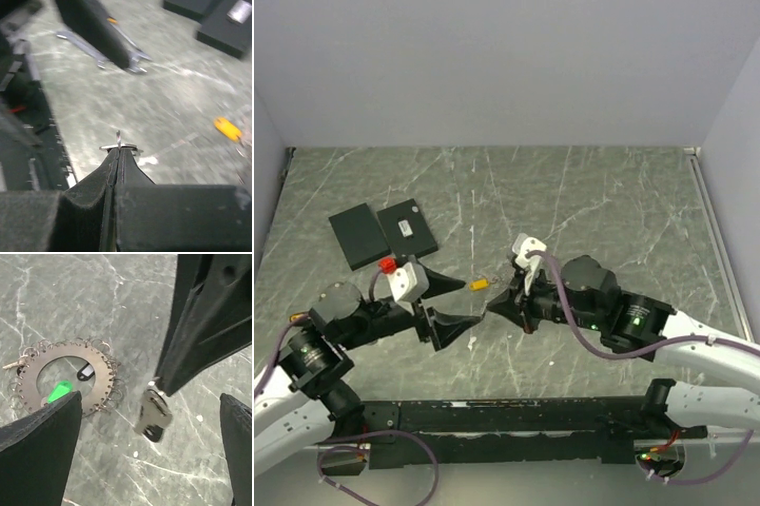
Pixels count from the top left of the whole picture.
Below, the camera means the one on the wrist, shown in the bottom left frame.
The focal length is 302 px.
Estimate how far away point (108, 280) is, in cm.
62.1
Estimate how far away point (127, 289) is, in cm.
60.7
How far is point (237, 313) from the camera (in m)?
0.174
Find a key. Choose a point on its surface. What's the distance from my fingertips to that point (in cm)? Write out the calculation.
Where the fingertips would meet: pixel (149, 399), depth: about 14.9 cm
Key: pixel (154, 416), depth: about 19.5 cm
Ahead = object depth - fingertip depth = 19.5 - 14.9 = 4.6 cm
Right of the fingertips: about 0.1 cm
Down from the fingertips: about 1.7 cm
Total distance = sqrt(ahead^2 + right^2 + down^2) = sqrt(4.6^2 + 0.1^2 + 1.7^2) = 4.9 cm
